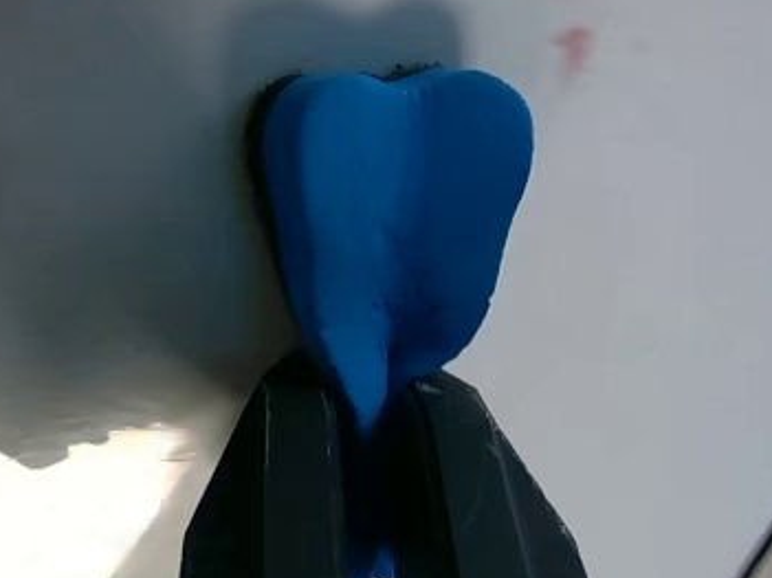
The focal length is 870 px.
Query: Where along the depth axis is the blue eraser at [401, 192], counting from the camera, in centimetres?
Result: Approx. 10.8 cm.
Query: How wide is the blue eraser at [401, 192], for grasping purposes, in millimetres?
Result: Approx. 30 mm.
